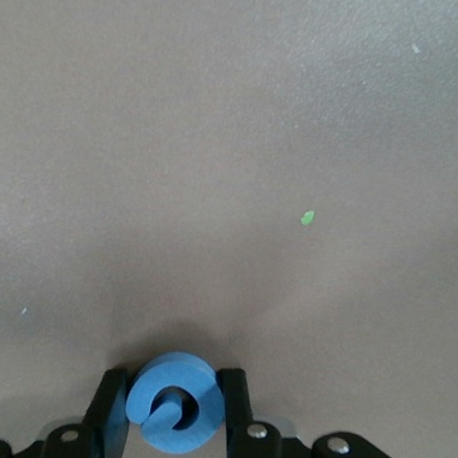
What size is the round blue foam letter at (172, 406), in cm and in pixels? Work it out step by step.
Real size ≈ 3.2 cm
Opposite edges: (143, 436), (211, 368)
Apparent size = √((211 - 143)² + (436 - 368)²) = 96 px
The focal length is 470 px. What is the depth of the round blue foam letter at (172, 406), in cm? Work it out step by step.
Distance from the camera = focal length × real size / apparent size = 470 × 3.2 / 96 = 15.7 cm
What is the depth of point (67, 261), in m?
0.155
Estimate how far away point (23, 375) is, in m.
0.160
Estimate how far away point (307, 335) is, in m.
0.155
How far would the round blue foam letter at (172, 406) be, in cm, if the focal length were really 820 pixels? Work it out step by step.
Distance from the camera = focal length × real size / apparent size = 820 × 3.2 / 96 = 27.3 cm
